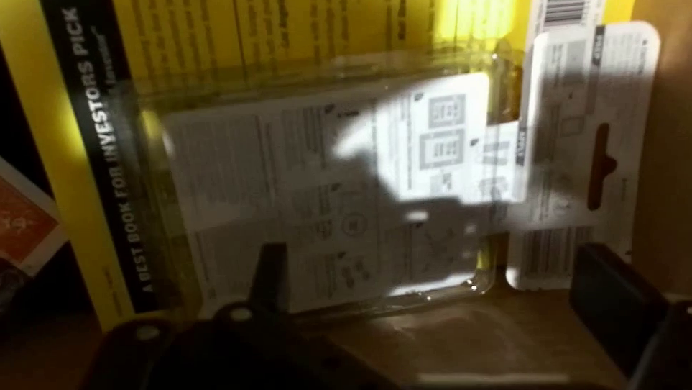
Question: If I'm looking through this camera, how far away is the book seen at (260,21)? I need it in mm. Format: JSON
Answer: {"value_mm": 180}

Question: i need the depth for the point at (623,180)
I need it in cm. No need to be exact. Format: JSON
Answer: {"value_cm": 21}

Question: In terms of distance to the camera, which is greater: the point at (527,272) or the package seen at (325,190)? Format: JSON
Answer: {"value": "point at (527,272)"}

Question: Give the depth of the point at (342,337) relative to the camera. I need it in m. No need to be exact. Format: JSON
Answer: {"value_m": 0.21}

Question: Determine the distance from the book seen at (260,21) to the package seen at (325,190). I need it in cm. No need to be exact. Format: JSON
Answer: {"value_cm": 6}

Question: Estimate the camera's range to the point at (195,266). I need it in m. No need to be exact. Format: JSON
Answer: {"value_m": 0.20}

